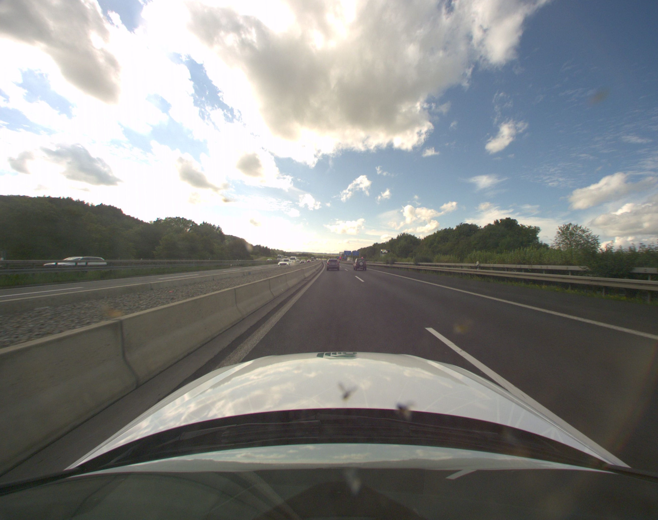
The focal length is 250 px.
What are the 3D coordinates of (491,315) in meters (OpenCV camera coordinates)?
(4.17, 1.49, 6.49)

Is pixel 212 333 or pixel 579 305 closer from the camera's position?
pixel 212 333

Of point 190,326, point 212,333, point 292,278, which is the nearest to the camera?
point 190,326

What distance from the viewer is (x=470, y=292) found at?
10.9 metres

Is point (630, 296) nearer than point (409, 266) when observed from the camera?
Yes

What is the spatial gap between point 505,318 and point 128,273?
2907 centimetres

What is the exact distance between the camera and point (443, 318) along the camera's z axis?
618 cm

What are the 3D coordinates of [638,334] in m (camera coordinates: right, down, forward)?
(5.84, 1.42, 4.71)

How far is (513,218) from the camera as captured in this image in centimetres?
6043

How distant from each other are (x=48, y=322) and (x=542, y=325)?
29.5 ft

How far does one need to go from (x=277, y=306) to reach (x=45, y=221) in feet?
158

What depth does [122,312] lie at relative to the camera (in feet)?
14.2

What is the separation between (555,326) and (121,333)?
25.7 feet

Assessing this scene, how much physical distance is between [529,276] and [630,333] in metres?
9.13

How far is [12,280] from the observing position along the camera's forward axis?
15.1 m

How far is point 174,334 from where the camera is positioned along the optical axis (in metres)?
4.00

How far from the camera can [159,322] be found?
372 centimetres

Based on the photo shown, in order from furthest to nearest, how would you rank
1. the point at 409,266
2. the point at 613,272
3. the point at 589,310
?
the point at 409,266 → the point at 613,272 → the point at 589,310

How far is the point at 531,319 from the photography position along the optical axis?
598 centimetres

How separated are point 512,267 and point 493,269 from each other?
160 centimetres

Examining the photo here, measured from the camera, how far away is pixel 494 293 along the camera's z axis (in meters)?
10.3

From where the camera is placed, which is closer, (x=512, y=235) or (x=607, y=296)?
(x=607, y=296)

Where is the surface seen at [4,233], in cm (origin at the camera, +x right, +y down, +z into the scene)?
(-4327, -324, 3241)
